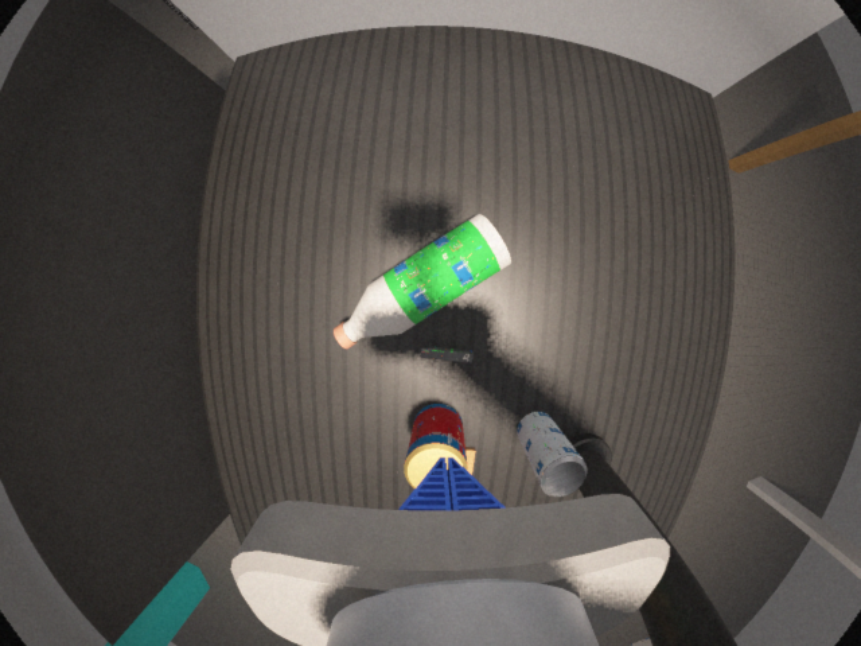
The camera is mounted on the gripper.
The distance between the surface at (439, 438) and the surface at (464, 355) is 11.5 cm.
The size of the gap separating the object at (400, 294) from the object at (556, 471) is 18.6 cm.
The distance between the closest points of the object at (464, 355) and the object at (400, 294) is 3.2 cm.
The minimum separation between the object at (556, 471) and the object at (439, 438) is 7.6 cm.
